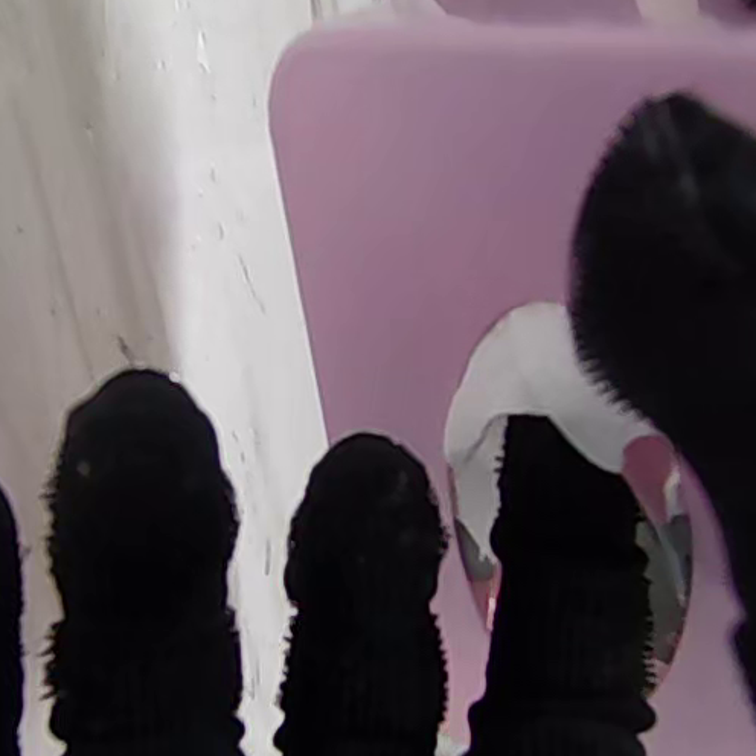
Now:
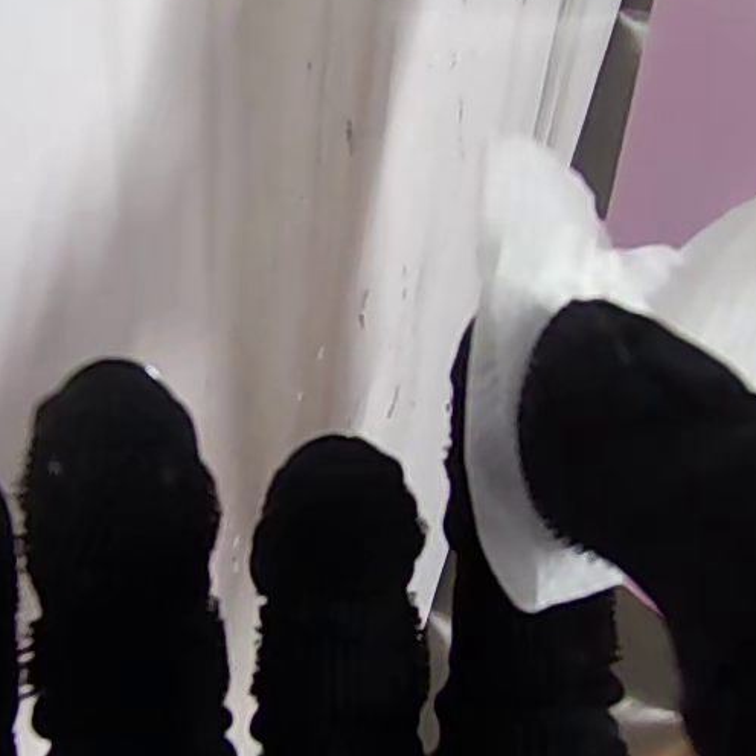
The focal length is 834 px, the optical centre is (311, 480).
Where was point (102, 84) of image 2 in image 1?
out of view
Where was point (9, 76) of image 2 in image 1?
out of view
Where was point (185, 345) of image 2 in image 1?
out of view
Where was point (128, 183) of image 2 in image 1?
out of view
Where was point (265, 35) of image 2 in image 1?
out of view
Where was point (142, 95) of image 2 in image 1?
out of view
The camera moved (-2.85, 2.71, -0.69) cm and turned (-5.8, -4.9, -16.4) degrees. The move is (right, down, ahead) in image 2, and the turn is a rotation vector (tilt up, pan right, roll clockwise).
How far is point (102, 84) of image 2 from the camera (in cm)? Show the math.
In image 1: out of view, so can't triangulate
Depth ≈ 14.6 cm
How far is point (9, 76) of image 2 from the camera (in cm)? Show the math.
In image 1: out of view, so can't triangulate
Depth ≈ 12.8 cm
